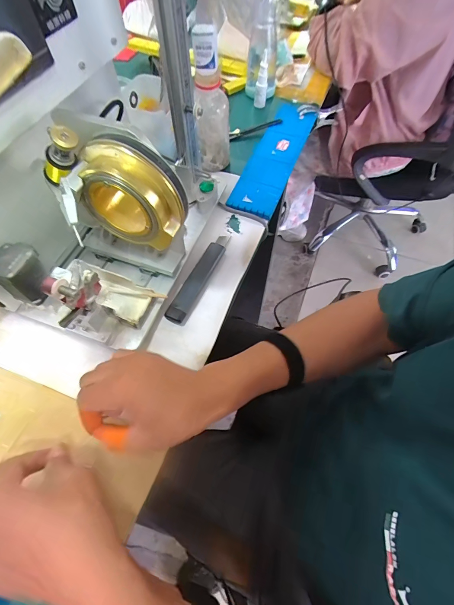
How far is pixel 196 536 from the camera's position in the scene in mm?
480

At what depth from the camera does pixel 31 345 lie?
396 millimetres

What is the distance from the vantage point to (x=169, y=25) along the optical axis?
1.138 ft

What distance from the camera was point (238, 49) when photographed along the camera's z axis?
29.34 inches

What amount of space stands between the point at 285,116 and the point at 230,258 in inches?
15.20

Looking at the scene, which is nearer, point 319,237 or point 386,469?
point 386,469

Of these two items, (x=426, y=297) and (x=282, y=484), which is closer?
(x=426, y=297)

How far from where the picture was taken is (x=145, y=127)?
20.18 inches

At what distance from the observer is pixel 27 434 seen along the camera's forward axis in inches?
13.36

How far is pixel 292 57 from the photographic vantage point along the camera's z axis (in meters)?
0.73

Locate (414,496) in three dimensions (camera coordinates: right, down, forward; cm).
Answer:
(13.2, 13.7, 21.3)

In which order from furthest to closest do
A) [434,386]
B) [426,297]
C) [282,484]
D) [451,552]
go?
1. [282,484]
2. [426,297]
3. [434,386]
4. [451,552]

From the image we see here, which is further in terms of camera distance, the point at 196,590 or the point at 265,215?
the point at 265,215

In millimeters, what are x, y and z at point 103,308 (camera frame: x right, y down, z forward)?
(-149, 7, 368)

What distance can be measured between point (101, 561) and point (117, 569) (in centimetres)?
1.3

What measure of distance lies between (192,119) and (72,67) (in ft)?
0.52

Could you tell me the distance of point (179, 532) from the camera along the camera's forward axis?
0.50 metres

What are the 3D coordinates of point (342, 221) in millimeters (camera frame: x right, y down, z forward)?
(490, -345, 1285)

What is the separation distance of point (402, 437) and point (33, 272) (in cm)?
40.3

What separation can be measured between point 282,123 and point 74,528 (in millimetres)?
704

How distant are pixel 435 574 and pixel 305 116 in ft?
2.36

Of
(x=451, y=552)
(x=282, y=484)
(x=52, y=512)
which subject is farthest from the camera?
(x=282, y=484)

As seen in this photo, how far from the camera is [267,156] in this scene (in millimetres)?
580
